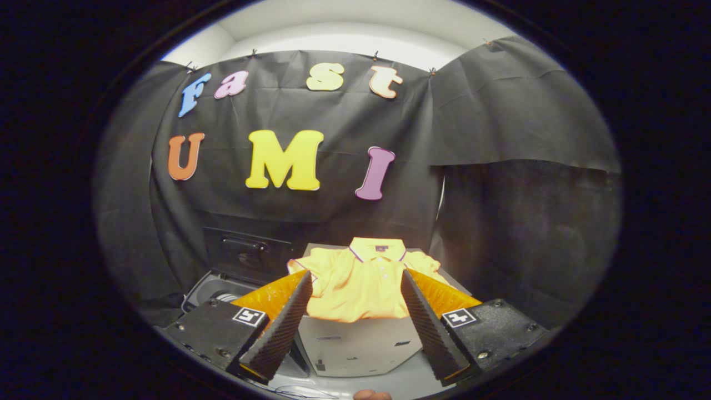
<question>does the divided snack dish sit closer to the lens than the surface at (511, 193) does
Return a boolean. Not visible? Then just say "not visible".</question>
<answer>not visible</answer>
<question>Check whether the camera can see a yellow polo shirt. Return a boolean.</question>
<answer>true</answer>
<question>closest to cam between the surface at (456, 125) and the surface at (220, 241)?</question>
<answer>the surface at (220, 241)</answer>
